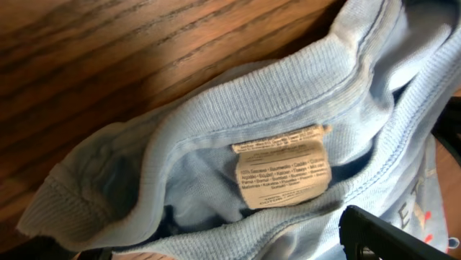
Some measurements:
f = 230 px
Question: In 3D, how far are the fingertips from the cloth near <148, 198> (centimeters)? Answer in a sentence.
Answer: Distance from the claw tips to the cloth near <148, 198> is estimated at 3.4 cm.

